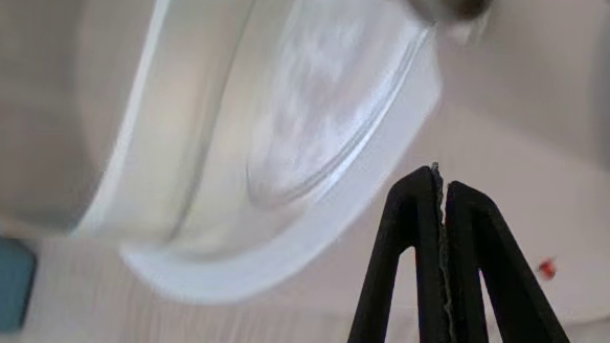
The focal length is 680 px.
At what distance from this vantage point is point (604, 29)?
21.6cm

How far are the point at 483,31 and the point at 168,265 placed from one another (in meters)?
0.128

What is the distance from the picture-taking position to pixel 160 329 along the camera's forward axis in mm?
690

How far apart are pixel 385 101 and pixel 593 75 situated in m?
0.082

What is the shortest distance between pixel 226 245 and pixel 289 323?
0.353 meters

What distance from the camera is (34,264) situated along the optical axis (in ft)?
3.160

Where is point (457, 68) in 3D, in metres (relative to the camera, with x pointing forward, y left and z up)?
(0.175, -0.040, 0.026)

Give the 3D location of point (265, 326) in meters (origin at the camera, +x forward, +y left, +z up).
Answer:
(0.570, 0.032, -0.131)

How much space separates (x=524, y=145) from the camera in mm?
196

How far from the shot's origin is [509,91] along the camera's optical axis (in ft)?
0.616

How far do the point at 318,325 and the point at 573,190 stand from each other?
12.95 inches

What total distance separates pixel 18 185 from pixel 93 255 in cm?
68.7

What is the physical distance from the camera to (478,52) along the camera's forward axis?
7.04 inches

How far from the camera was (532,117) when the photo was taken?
19.5cm

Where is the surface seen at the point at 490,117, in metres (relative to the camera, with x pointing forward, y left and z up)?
(0.184, -0.051, 0.015)

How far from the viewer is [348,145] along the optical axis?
18.3cm

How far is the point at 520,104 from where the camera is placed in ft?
0.628
